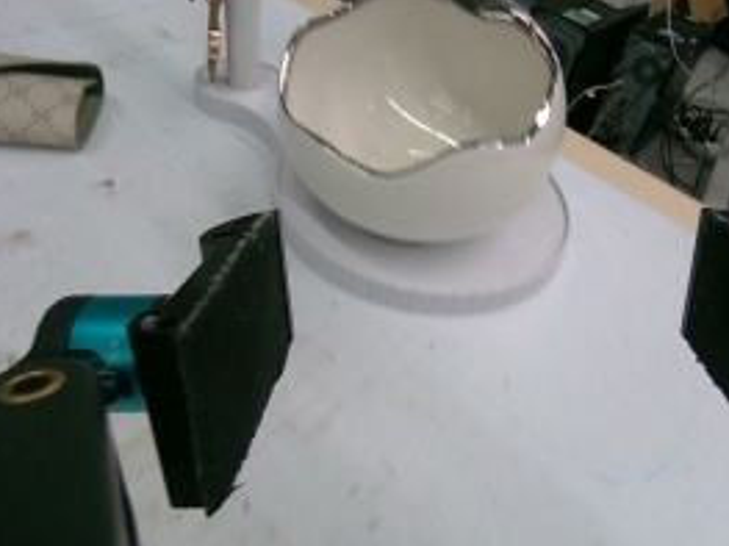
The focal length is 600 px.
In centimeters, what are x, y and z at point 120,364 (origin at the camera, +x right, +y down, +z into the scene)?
(-3.3, 1.2, 8.6)

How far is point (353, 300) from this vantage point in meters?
0.287

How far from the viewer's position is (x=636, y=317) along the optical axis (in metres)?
0.303

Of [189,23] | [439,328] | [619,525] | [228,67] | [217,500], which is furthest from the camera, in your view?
[189,23]

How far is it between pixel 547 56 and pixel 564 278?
118 millimetres

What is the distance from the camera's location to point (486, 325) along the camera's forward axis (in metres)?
0.286

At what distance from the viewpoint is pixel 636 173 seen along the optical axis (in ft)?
1.457

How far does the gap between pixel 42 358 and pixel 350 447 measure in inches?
6.32

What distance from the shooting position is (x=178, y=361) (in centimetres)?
7.7

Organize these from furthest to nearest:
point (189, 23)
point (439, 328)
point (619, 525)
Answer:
1. point (189, 23)
2. point (439, 328)
3. point (619, 525)

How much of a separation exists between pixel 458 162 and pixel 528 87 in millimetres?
70

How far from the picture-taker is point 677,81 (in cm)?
157.7

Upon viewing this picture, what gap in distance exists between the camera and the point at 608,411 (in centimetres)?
25.8

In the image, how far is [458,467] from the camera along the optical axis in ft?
0.759

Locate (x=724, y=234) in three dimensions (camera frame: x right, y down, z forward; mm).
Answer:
(65, -7, 102)

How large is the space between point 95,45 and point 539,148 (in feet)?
1.072

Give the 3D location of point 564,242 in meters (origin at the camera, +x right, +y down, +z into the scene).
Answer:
(0.109, -0.017, 0.318)

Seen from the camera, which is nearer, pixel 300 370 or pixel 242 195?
pixel 300 370

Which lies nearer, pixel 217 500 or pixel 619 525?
pixel 217 500

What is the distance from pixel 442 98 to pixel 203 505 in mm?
284

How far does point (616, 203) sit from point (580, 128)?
4.570ft

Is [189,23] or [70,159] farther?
[189,23]

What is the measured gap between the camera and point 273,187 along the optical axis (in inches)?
13.27
